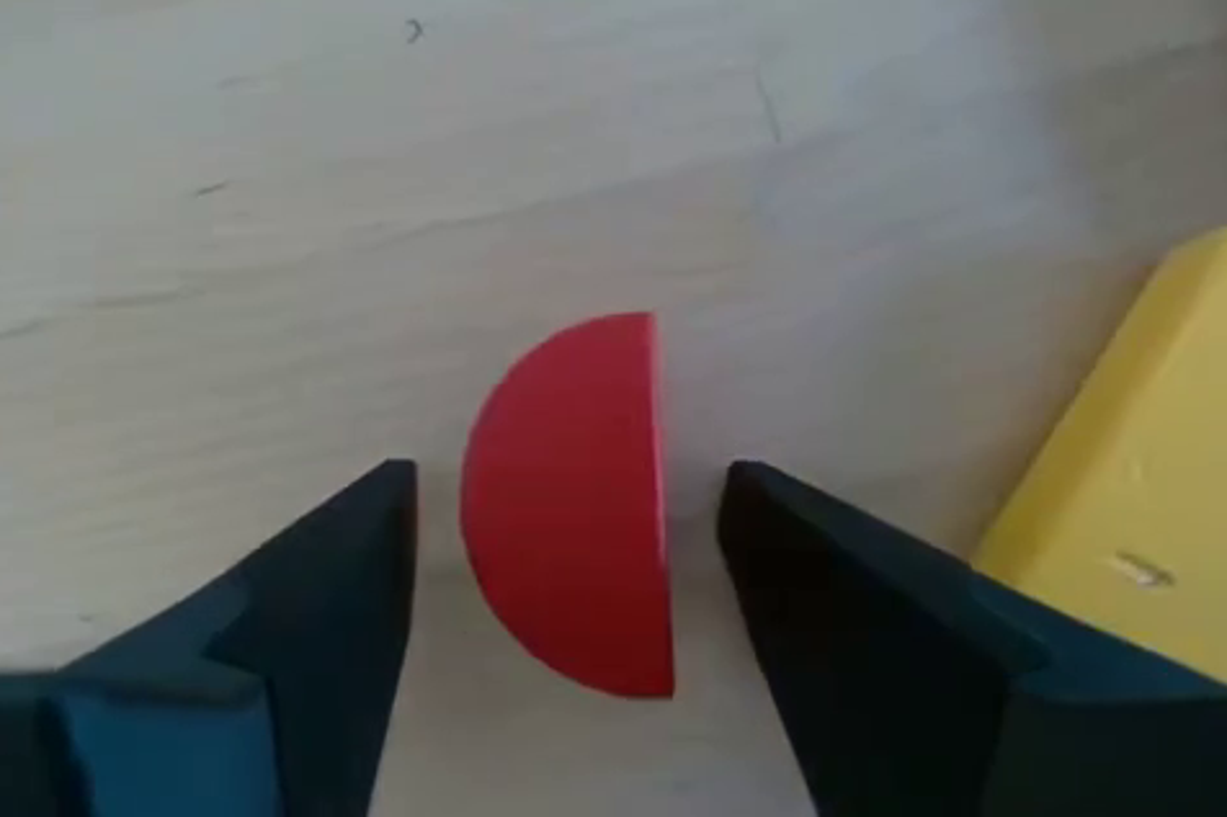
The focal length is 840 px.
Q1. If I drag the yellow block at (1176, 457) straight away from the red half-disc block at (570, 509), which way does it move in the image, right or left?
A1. right

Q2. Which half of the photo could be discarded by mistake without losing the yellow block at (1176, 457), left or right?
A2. left

